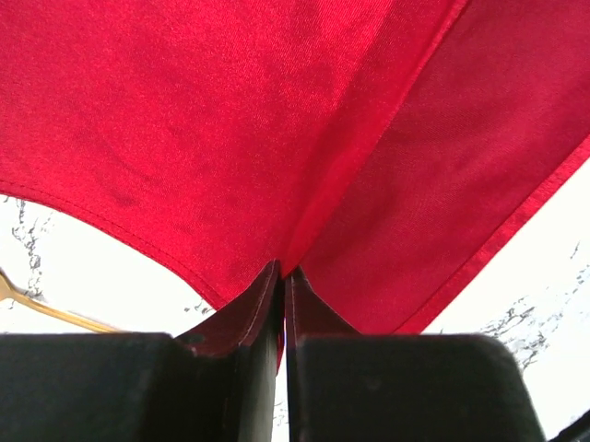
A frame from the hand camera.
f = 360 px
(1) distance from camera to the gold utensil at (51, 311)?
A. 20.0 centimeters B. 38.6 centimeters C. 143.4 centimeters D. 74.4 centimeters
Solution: A
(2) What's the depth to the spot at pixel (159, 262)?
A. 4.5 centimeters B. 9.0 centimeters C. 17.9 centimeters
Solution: C
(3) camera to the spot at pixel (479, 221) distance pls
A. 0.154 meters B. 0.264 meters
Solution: A
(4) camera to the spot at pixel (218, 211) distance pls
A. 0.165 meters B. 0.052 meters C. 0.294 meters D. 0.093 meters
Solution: A
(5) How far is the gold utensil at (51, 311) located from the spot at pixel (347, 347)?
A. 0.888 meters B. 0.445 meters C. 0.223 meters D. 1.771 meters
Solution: C
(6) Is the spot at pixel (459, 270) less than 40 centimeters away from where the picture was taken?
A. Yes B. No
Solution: A
